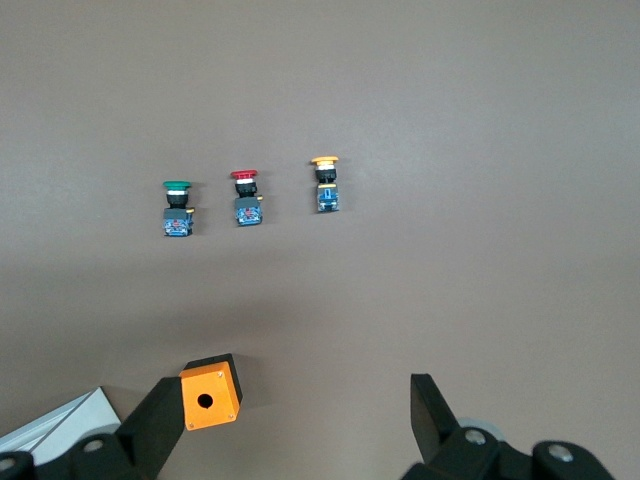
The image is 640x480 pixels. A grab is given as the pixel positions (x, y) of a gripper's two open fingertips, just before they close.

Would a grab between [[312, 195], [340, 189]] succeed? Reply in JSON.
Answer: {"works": true}

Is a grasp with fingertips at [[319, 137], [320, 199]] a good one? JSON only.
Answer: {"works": false, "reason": "finger_hits_object"}

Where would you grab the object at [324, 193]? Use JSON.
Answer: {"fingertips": [[310, 185], [342, 184]]}

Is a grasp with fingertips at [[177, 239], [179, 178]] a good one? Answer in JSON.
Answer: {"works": true}

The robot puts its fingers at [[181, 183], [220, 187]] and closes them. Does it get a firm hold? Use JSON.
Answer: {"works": false, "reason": "finger_hits_object"}

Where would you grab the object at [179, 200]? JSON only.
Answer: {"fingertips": [[162, 208], [201, 209]]}

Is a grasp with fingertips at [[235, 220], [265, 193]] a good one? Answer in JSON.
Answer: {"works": true}

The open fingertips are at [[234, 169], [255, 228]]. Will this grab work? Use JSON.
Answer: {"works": true}

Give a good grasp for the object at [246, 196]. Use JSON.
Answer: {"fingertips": [[230, 199], [269, 196]]}

